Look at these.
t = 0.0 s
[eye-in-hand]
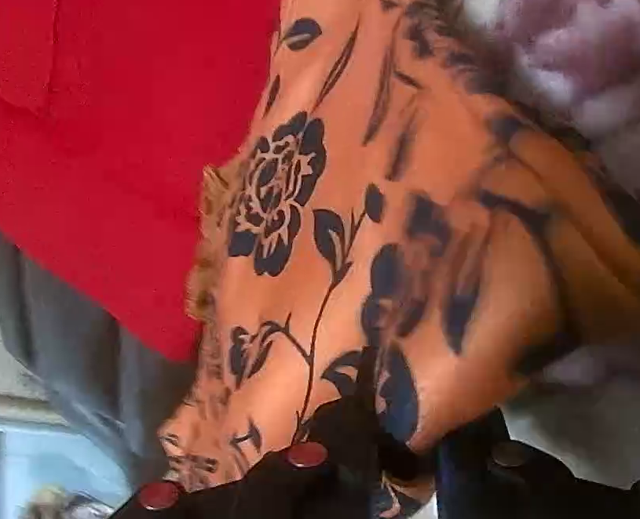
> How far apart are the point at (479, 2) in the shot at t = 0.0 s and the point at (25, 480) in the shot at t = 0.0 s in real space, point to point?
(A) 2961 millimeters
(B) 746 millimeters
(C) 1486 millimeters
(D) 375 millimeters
(C)
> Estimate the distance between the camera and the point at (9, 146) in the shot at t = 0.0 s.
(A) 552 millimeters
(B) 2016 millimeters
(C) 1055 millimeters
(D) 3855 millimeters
(A)
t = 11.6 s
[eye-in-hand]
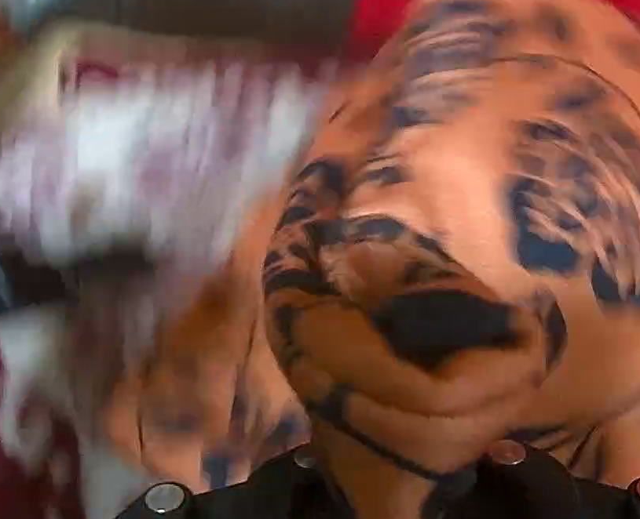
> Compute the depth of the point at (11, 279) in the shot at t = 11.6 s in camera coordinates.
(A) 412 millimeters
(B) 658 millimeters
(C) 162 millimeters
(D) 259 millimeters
(C)
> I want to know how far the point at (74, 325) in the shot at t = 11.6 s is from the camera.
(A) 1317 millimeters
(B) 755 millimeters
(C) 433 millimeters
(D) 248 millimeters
(D)
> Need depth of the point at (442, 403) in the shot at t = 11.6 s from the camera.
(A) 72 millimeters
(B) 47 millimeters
(A)
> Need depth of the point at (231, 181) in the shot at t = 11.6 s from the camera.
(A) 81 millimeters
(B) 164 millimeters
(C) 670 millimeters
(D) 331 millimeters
(D)
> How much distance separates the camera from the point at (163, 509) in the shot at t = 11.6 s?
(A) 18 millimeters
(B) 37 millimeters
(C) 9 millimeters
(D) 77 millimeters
(D)
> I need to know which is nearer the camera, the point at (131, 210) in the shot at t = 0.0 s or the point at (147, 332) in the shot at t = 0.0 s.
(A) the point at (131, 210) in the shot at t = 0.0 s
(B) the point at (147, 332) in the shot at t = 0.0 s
(A)
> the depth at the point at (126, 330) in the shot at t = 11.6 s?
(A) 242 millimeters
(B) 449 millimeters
(A)
